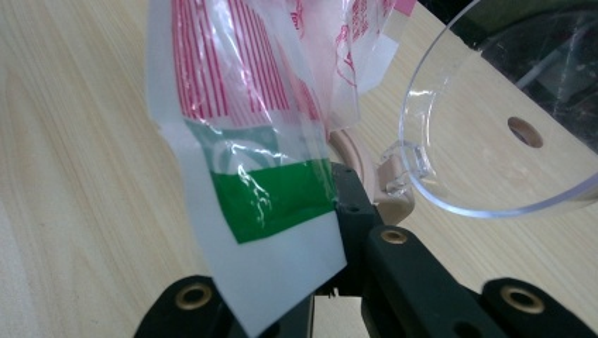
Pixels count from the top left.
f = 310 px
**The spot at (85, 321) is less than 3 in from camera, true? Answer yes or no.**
No.

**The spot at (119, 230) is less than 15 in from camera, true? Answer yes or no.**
Yes.

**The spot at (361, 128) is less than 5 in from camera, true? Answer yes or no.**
No.

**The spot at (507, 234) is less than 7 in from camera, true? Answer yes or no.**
No.

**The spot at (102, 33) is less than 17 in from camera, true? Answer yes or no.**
Yes.

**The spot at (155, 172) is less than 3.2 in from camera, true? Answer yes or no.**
No.

